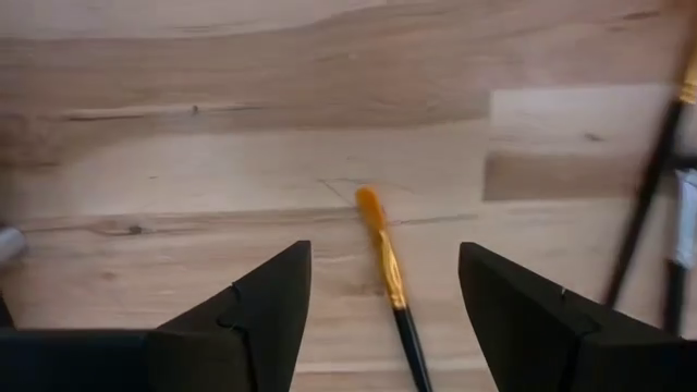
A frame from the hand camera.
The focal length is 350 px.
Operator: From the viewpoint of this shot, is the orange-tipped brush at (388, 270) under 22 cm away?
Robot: Yes
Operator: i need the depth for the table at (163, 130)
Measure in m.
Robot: About 0.140 m.
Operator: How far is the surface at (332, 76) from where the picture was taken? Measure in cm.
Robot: Somewhere near 13.3 cm.
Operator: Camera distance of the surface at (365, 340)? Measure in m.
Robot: It's roughly 0.177 m from the lens.
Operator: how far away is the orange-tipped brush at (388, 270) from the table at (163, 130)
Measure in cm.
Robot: Close to 11.0 cm.
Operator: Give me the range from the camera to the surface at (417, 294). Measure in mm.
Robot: The surface at (417, 294) sits about 168 mm away.
